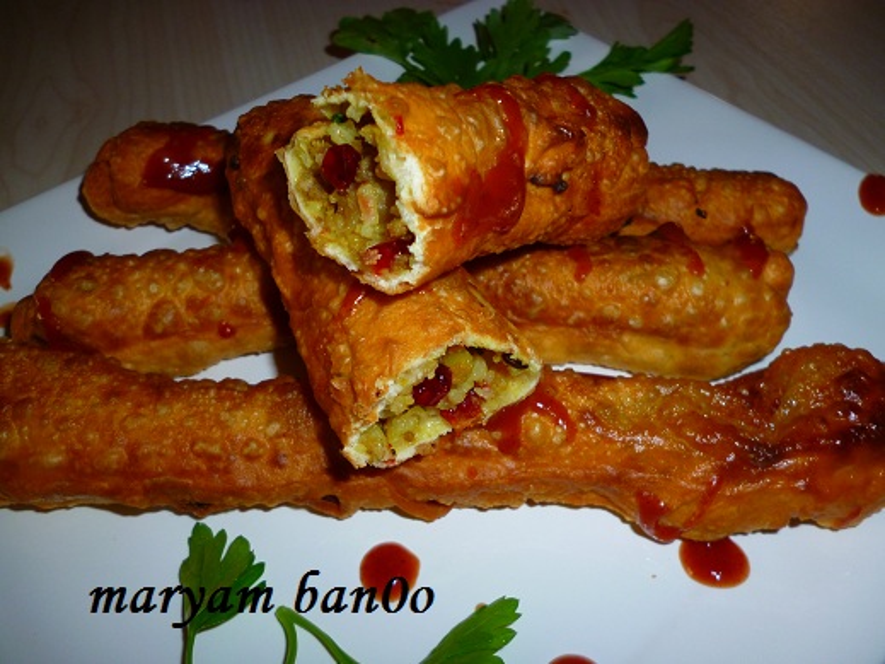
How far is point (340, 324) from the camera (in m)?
0.196
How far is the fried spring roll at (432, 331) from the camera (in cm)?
21.4
